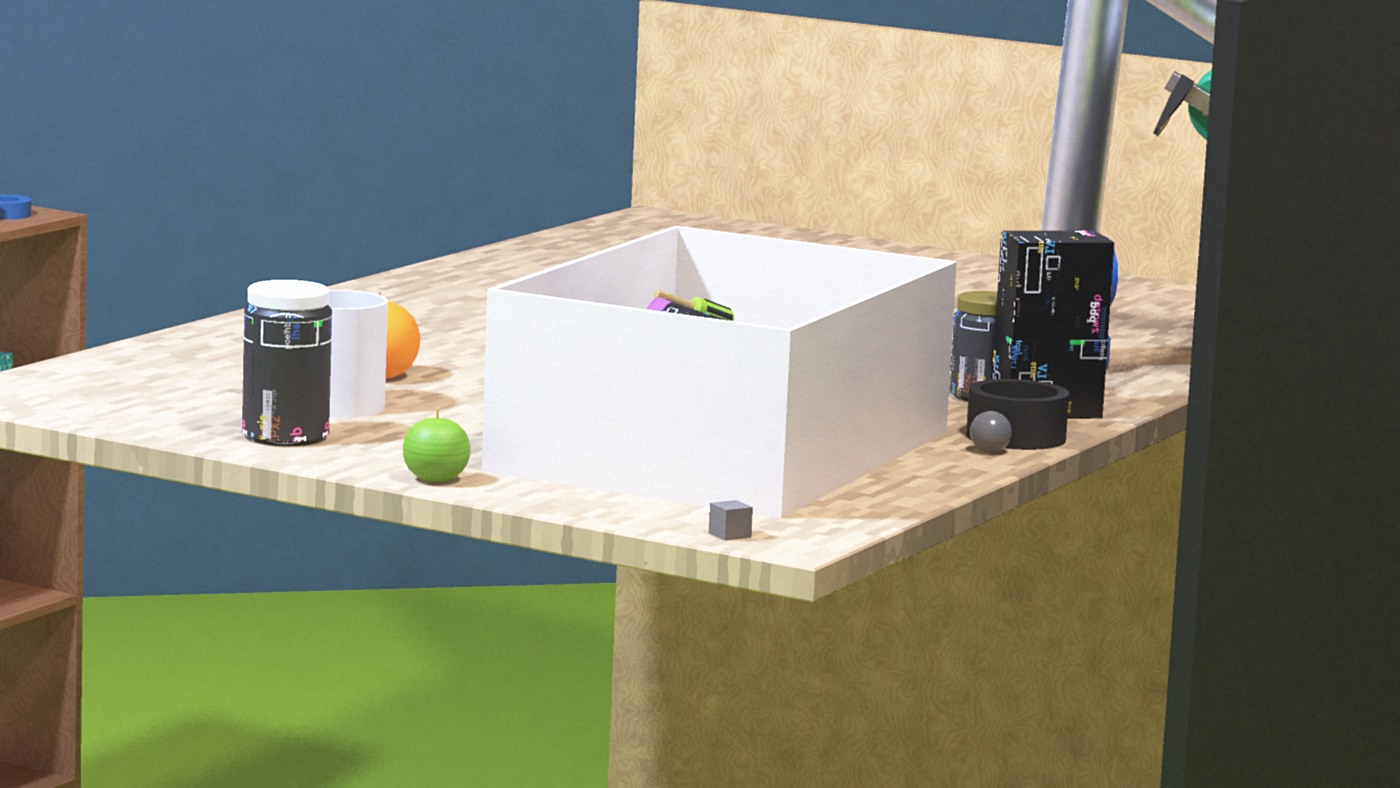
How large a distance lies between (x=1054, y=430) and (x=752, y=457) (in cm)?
42.7

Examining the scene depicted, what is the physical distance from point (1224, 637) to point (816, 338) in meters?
0.51

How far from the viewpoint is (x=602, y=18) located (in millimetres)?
6522

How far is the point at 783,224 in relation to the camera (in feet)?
16.48

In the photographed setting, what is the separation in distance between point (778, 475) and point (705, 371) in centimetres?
11.3

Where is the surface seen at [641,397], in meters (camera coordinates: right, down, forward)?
(-0.052, 0.003, 3.630)

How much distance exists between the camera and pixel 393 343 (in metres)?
4.03

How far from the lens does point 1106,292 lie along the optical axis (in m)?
4.01

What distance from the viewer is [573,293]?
383.0 centimetres

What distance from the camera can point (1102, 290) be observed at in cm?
400.9

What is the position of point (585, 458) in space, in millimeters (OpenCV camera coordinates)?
(-104, 58, 3665)

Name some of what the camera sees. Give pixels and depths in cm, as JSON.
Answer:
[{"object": "ball", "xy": [990, 432], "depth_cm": 385.2}, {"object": "box", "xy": [1055, 313], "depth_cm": 400.4}]

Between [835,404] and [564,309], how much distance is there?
10.27 inches

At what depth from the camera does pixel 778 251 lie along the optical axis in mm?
3985

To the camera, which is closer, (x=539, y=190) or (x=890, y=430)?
(x=890, y=430)

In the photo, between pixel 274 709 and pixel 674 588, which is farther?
pixel 274 709

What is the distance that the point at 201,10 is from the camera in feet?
20.85

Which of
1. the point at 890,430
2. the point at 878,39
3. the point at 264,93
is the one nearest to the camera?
the point at 890,430
